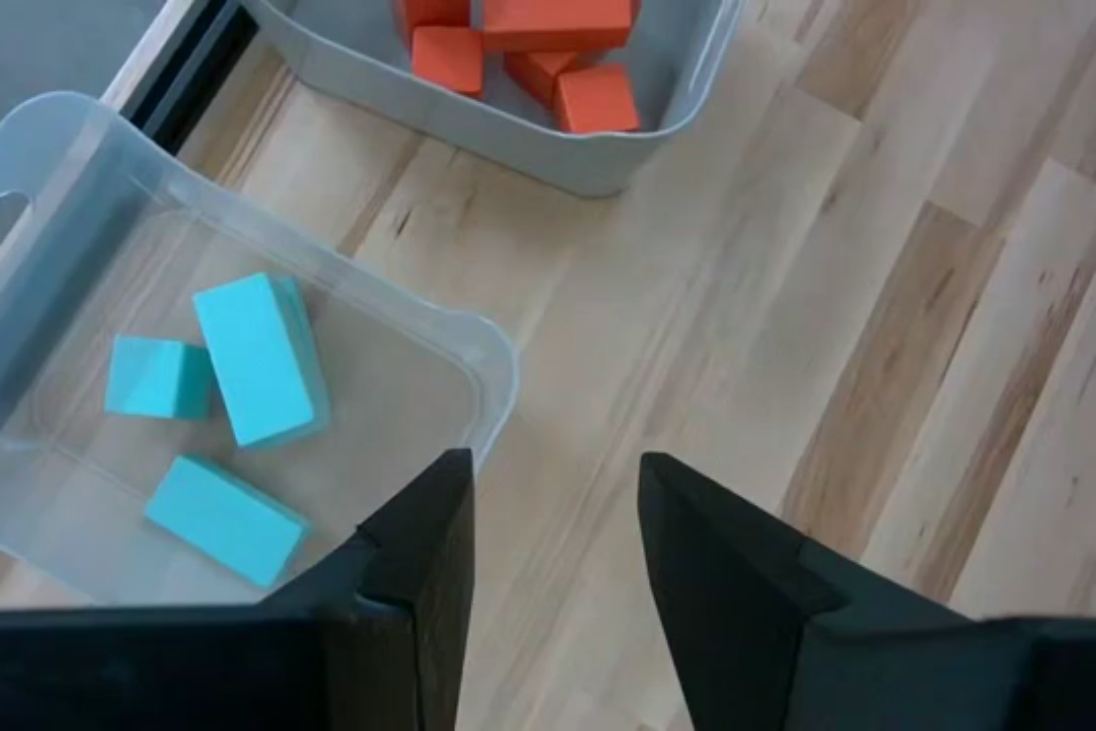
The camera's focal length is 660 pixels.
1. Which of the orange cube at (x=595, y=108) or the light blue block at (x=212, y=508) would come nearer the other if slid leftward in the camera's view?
the orange cube
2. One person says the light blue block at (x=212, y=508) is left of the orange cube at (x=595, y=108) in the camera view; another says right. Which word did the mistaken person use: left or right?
right
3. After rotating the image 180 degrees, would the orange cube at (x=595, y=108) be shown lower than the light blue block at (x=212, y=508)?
yes
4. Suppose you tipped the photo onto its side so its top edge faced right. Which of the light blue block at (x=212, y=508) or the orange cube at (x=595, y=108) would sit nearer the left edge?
the light blue block
